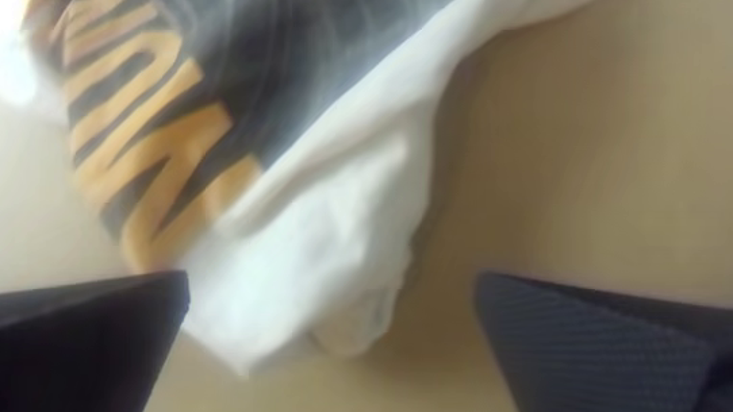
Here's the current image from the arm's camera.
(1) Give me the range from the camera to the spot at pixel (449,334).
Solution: Depth: 23.3 centimeters.
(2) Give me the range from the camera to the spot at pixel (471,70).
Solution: Depth: 24.4 centimeters.
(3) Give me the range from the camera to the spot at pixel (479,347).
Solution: Depth: 23.2 centimeters.
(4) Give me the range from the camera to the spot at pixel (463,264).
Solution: Depth: 23.6 centimeters.
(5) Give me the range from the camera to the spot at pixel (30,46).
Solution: Depth: 26.2 centimeters.
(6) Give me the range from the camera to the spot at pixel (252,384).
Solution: Depth: 23.5 centimeters.
